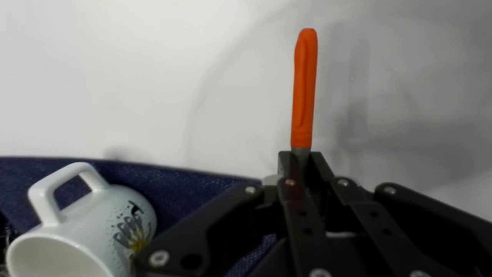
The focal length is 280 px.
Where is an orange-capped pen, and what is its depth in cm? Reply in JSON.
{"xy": [303, 92], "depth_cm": 15.0}
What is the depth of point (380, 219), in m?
0.095
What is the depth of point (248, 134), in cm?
24.0
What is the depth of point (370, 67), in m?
0.205
